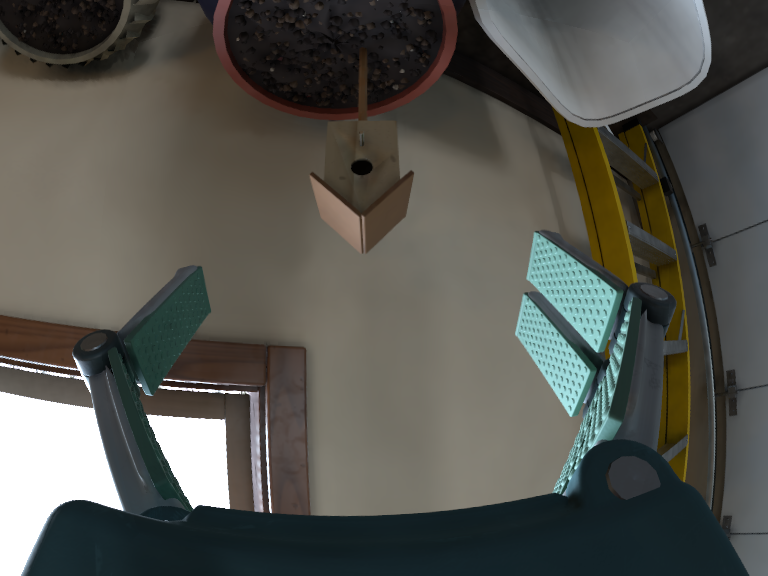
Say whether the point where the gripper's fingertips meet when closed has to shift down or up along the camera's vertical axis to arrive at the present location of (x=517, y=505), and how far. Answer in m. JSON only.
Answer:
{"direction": "down", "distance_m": 0.034}

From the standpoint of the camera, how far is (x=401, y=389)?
561mm

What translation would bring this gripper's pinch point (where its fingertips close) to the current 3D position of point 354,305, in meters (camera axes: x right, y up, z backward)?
(-0.037, -0.028, -0.387)

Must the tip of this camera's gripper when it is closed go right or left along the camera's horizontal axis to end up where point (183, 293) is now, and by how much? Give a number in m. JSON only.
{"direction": "left", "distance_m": 0.081}

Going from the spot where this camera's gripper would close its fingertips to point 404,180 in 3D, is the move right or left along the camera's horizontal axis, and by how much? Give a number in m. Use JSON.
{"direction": "right", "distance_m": 0.025}

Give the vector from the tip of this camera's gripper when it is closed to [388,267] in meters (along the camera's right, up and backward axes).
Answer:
(0.016, 0.034, -0.434)

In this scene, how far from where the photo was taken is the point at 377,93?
0.469 meters

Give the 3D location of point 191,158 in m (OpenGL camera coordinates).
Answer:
(-0.305, 0.205, -0.495)

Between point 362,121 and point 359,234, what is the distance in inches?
4.33

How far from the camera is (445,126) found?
786 mm

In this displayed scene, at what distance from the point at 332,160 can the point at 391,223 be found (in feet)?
0.278

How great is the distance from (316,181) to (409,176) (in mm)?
77

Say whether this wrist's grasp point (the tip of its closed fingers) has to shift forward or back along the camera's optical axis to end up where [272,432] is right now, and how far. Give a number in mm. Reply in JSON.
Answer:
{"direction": "forward", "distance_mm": 264}

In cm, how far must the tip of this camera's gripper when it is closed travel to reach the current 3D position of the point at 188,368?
35.4

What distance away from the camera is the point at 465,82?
0.881 meters

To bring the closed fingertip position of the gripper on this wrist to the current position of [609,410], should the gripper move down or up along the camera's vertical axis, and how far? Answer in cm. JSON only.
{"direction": "down", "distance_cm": 2.4}

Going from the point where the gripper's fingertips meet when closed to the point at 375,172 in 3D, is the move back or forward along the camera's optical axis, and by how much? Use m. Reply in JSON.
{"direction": "forward", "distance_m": 0.124}

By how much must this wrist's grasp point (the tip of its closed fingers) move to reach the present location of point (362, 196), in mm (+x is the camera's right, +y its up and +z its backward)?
(-9, 75, -117)

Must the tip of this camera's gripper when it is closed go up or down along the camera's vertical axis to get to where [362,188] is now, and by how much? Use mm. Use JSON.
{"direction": "up", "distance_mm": 82}

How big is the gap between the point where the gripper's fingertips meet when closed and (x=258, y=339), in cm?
35.5
